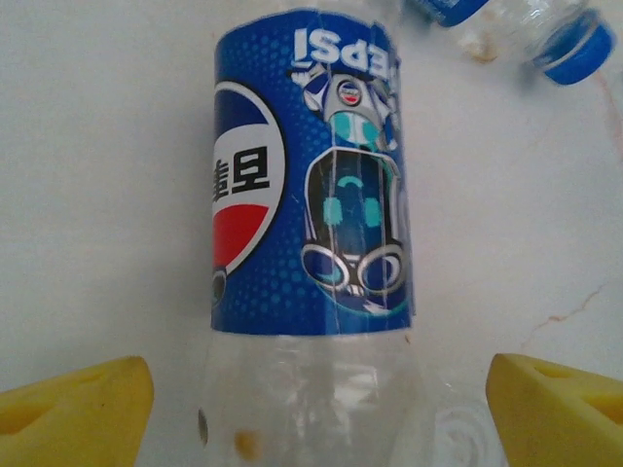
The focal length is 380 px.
Is the blue Pepsi label at [310, 175] or pixel [159, 386] the nearer one? Tell me briefly. Looks like the blue Pepsi label at [310, 175].
Pixel [532, 439] or pixel [537, 55], farther from camera? Tell me briefly. Looks like pixel [537, 55].
How far does pixel [483, 298] lie from the point of view of this shot? Tell me briefly. I'd say 17.4 cm.
Tell me the distance from the viewpoint to pixel [422, 375]. Tell me briefly. That's 15.7 cm.
Which would the camera see as farther away: pixel [468, 41] or pixel [422, 447]? Tell me briefly. Pixel [468, 41], it's more distant.
need distance the blue Pepsi label at [310, 175] to pixel [532, 439]
Tell me briefly. About 7.1 cm apart.
